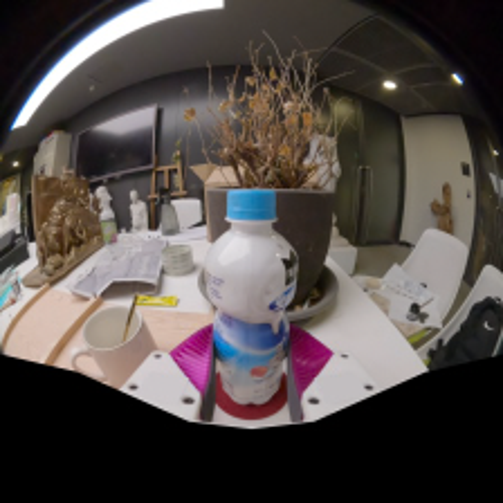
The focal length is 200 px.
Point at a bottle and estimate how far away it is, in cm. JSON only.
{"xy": [250, 270], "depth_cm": 9.3}
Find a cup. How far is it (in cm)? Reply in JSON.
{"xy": [104, 333], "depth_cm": 17.6}
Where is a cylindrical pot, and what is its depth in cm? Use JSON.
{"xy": [304, 216], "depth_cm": 25.5}
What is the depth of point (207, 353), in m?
0.103
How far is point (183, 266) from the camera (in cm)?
45.2
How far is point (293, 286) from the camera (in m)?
0.105
